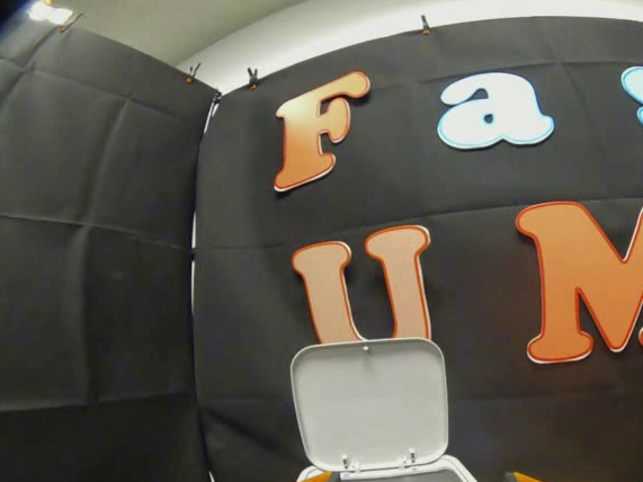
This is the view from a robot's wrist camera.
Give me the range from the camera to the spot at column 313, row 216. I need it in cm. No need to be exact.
88 cm

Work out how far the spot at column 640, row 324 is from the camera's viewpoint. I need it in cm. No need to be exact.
44 cm

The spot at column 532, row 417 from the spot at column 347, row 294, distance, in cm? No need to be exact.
49 cm

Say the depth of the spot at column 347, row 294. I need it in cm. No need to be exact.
79 cm

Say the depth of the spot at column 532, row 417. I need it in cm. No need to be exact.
53 cm

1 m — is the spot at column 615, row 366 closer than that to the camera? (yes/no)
Yes

